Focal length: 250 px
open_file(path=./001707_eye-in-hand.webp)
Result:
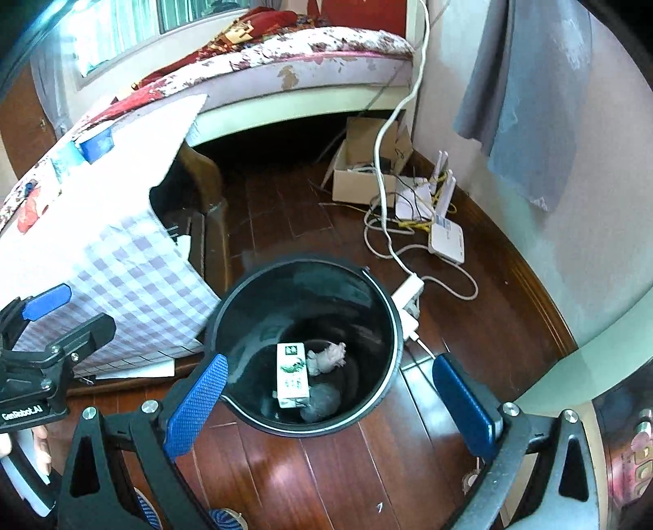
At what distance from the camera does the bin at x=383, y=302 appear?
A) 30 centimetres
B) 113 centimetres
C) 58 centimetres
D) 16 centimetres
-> A
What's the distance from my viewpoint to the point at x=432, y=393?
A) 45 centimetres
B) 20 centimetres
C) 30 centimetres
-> A
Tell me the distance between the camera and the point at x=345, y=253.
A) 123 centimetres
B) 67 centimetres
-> B
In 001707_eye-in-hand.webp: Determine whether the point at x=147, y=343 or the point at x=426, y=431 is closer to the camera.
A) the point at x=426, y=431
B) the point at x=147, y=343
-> B
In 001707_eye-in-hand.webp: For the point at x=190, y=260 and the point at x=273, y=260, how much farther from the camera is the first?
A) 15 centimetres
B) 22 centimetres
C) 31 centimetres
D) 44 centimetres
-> B
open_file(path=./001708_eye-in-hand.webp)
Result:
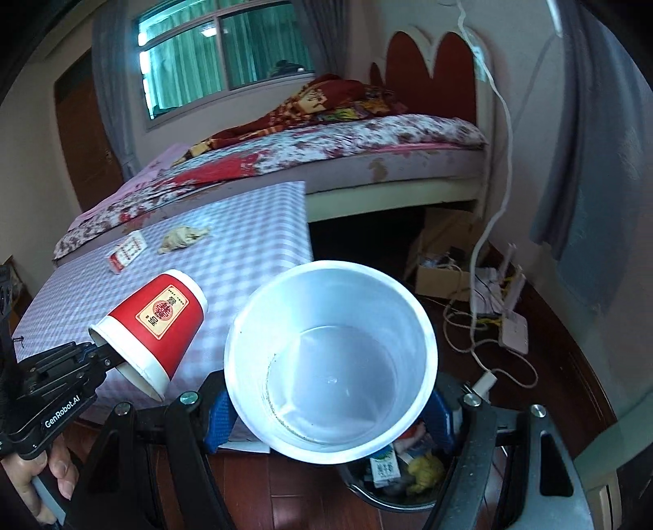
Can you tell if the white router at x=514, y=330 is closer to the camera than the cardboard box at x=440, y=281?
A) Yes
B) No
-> A
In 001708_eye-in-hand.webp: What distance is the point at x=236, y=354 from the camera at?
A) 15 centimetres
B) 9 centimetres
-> B
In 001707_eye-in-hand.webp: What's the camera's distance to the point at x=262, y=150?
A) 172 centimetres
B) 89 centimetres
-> B
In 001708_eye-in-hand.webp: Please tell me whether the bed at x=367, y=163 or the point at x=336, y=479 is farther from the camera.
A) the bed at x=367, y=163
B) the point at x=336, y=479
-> A
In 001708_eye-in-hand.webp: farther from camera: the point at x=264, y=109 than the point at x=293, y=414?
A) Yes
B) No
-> A
